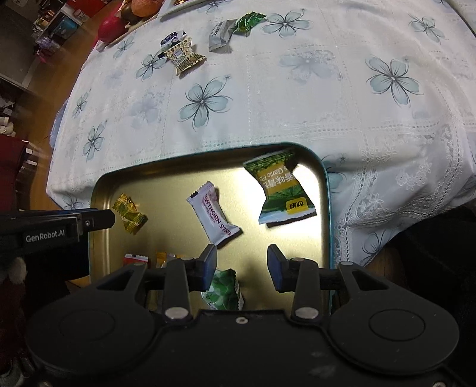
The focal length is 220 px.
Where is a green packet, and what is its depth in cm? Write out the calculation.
Pixel: (286, 202)
Edges: (270, 153), (288, 219)
Apparent size = √((288 − 270)² + (219 − 153)²) = 68 px
Real size ≈ 6.5 cm
Distance from the camera = focal length × real size ÷ apparent size = 220 × 6.5 ÷ 68 = 21.0 cm
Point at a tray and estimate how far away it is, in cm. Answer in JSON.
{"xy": [159, 187], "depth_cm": 26.9}
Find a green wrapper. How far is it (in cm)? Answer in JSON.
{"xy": [245, 23], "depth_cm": 26.9}
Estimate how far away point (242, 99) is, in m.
0.258
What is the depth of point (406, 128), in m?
0.188
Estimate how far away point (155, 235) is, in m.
0.259
